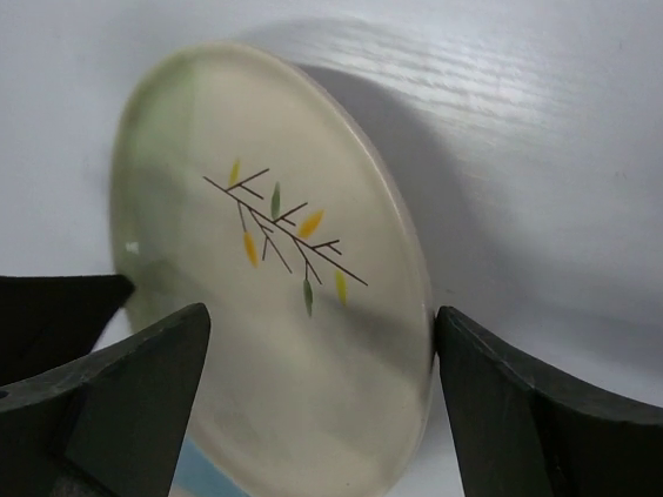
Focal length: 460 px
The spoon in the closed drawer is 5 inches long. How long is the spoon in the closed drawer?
The spoon in the closed drawer is 5 inches long.
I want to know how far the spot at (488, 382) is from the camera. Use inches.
about 3.7 inches
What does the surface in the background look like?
It is a smooth, shiny, pale grey or white surface.
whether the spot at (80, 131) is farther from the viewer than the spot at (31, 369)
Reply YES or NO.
YES
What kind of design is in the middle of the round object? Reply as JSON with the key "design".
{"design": "branch with leaves"}
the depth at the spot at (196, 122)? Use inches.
about 8.0 inches
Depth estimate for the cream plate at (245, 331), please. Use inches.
about 8.7 inches
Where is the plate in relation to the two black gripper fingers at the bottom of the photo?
The plate is between the two black gripper fingers, with its right edge next to the right finger.
